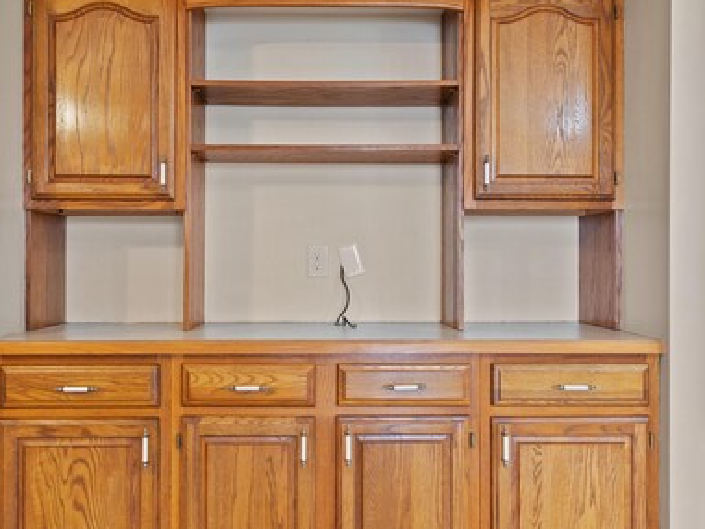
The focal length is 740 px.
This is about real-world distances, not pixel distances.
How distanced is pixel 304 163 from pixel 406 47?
572mm

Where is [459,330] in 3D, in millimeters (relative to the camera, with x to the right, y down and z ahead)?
(353, 217, 2476)

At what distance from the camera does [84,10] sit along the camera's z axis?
2382 mm

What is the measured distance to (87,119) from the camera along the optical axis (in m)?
2.39

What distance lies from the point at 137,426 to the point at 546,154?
1553 millimetres

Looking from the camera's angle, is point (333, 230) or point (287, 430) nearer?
point (287, 430)

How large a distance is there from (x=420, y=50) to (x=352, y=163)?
486mm

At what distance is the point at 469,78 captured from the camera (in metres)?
2.46

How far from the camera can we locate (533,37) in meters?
2.47

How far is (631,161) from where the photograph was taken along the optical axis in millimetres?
2453

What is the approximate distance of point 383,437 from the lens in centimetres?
222

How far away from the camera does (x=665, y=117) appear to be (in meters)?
2.25

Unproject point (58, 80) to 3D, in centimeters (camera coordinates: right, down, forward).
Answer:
(-95, -60, 238)

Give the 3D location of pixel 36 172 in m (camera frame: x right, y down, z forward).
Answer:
(-1.03, -0.30, 2.39)

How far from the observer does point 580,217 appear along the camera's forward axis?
2.84 meters

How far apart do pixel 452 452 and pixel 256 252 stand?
106cm

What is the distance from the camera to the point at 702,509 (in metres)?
2.23

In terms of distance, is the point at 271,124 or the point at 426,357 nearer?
the point at 426,357

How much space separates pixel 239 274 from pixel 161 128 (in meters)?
0.65

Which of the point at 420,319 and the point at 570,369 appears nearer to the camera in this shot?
the point at 570,369

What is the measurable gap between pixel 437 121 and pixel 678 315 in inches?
42.8
